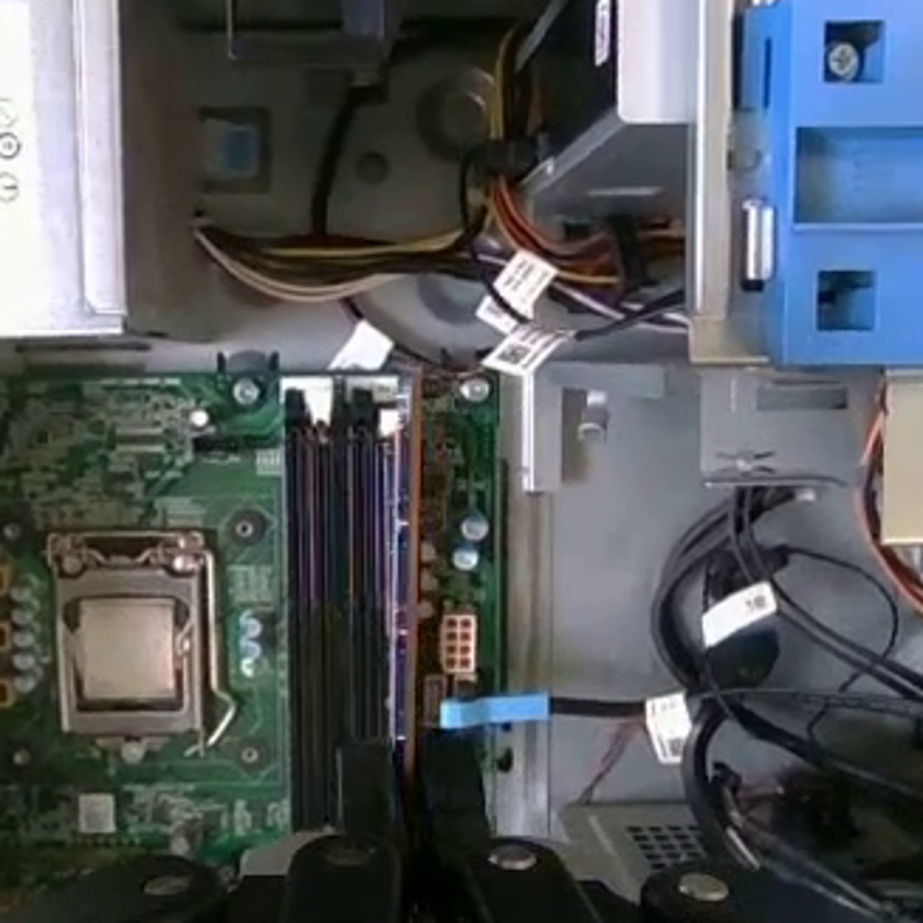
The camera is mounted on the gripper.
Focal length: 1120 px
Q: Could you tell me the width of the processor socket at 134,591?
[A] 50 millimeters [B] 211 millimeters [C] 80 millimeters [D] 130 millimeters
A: [A] 50 millimeters
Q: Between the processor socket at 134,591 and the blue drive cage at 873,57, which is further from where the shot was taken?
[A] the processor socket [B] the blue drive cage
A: [A] the processor socket
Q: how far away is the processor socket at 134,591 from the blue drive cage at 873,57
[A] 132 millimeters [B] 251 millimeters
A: [B] 251 millimeters
